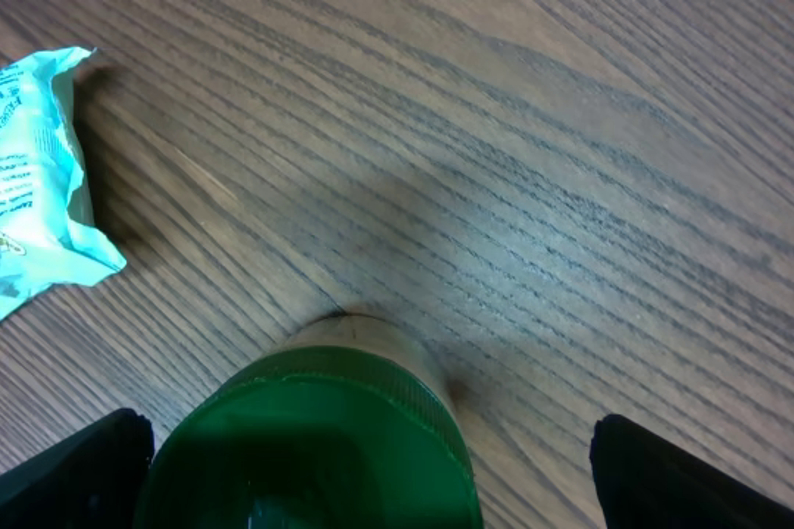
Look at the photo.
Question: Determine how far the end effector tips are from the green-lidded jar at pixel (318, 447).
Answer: Estimated at 0.017 m.

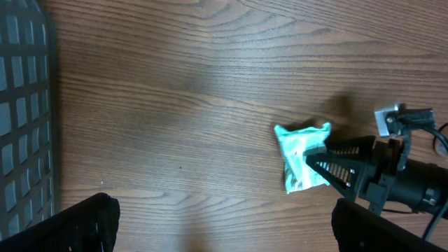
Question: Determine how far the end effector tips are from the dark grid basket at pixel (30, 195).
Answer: Estimated at 0.248 m.

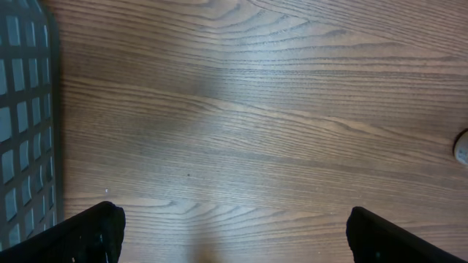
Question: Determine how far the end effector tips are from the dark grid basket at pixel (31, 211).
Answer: Estimated at 0.251 m.

